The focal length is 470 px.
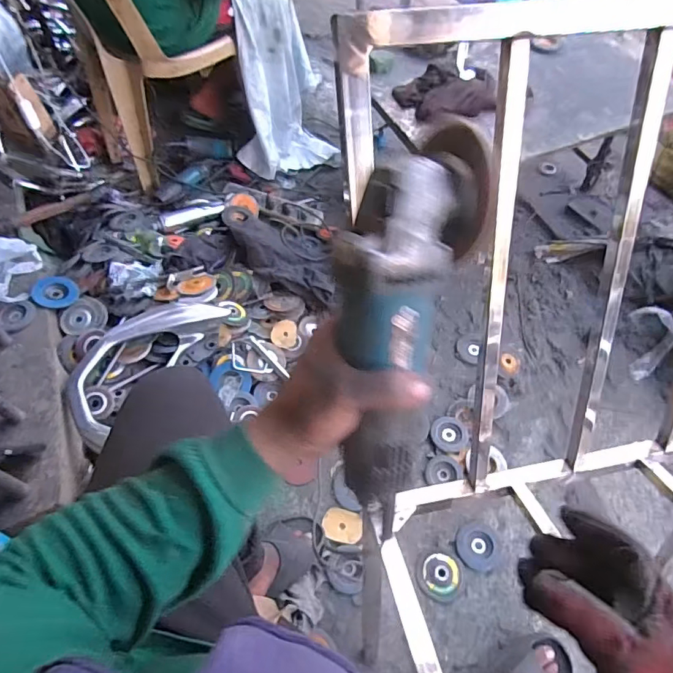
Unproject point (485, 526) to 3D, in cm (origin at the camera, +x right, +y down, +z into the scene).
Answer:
(32.8, 41.9, 104.5)

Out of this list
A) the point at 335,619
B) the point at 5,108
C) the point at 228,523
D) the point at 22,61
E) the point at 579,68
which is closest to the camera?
the point at 228,523

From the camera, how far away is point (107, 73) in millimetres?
1295

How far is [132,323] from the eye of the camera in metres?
1.13

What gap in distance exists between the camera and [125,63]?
127.3 centimetres

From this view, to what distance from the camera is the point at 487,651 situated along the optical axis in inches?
36.15

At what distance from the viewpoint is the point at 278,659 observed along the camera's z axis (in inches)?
8.14

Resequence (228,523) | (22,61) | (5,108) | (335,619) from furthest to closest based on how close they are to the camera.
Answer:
(22,61)
(5,108)
(335,619)
(228,523)

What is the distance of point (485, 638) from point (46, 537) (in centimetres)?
91.1

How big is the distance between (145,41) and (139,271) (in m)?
0.56

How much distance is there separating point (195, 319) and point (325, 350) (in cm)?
89.2

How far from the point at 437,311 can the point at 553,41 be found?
838 mm

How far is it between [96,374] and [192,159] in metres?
0.84

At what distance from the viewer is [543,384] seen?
1.25 m

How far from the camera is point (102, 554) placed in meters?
0.31

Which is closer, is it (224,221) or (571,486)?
(571,486)

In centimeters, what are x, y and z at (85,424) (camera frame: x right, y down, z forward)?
(-50.5, 17.7, 95.6)

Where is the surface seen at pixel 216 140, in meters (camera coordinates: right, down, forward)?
(-0.387, -0.635, 1.535)

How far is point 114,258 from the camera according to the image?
49.99 inches

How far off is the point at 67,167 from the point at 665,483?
1.77 meters

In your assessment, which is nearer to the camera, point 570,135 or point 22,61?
point 570,135

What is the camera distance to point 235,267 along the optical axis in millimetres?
1287

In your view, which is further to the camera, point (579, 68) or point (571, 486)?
point (579, 68)
